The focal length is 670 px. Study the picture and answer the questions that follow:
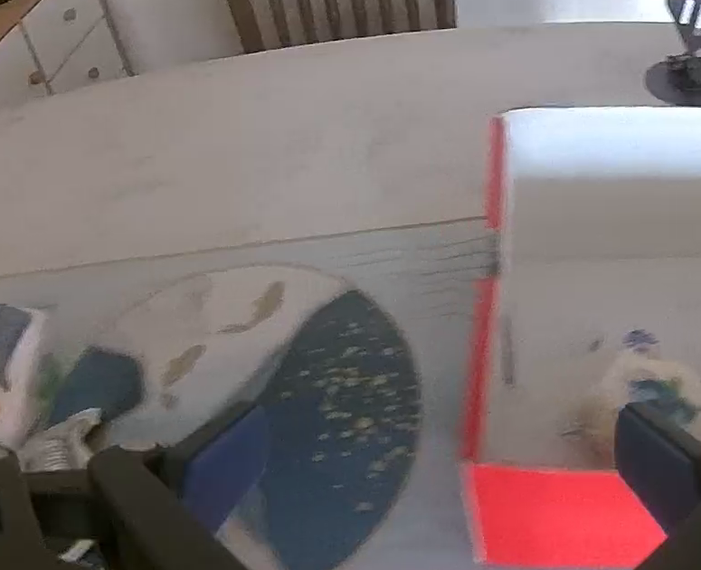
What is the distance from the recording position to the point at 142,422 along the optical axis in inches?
15.45

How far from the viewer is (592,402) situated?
28.7 cm

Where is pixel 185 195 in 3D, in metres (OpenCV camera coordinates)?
(-0.136, -0.071, 0.539)

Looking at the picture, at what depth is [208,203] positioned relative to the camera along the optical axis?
527mm

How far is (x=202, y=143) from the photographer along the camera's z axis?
0.591 m

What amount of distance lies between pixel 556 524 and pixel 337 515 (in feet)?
0.407

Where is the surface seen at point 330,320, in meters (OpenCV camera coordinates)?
(-0.012, 0.022, 0.417)

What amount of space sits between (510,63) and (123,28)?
1.061 meters

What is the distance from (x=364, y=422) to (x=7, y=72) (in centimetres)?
93.8

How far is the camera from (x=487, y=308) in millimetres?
258

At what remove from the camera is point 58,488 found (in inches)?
3.48

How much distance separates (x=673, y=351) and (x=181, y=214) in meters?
0.373

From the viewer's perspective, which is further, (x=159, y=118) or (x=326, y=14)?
(x=326, y=14)

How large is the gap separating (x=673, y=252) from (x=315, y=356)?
23.0 centimetres

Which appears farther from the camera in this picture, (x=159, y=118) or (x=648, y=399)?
(x=159, y=118)

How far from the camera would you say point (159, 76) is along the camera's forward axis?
2.327ft

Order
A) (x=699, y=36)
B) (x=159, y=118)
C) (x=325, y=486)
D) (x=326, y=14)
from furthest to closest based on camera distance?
(x=326, y=14), (x=159, y=118), (x=699, y=36), (x=325, y=486)

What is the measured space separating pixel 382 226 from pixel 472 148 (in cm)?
10.3

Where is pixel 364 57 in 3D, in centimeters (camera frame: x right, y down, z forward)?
(1.0, -22.3, 63.9)

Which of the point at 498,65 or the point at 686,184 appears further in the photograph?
the point at 498,65

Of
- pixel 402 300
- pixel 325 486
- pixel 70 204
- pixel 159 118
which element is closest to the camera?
pixel 325 486

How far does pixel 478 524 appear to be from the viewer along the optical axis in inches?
10.00

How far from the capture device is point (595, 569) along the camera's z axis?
275mm
